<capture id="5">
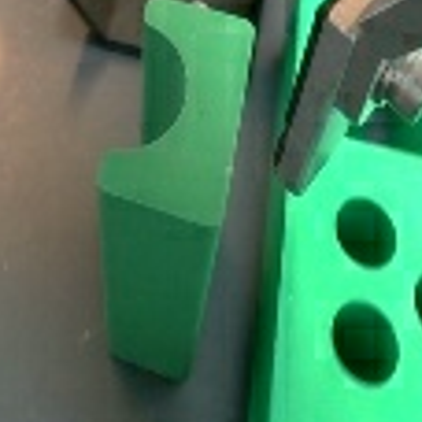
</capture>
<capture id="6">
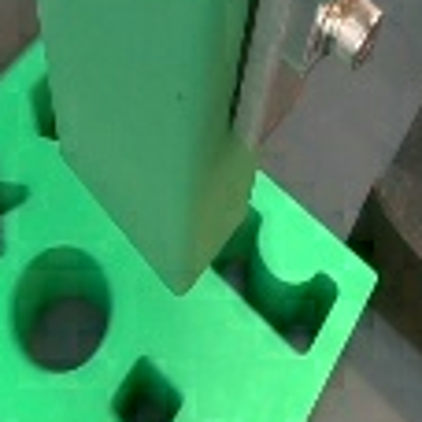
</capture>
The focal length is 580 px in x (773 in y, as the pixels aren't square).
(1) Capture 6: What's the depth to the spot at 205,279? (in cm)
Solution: 31.2
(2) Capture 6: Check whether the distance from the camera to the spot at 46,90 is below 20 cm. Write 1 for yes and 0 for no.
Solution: 0
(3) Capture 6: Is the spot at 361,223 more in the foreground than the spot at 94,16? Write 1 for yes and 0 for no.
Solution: 0
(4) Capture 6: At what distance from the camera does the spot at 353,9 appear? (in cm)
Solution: 11.6
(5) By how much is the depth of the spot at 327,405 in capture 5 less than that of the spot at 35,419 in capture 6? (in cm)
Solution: 7.8
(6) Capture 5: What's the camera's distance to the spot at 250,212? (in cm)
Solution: 27.6
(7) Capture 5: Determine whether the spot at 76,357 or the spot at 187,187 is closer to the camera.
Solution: spot at 187,187
